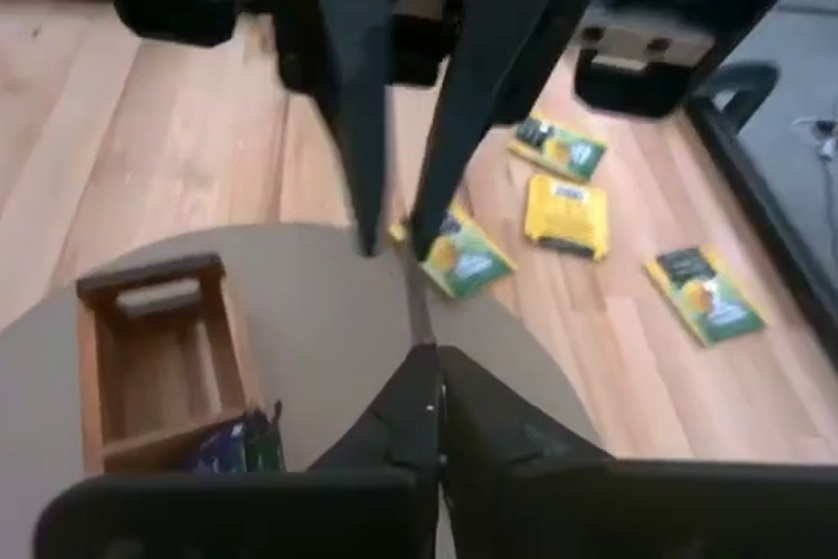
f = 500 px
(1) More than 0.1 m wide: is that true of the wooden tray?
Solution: No
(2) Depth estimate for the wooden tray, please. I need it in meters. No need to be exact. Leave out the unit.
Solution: 0.28
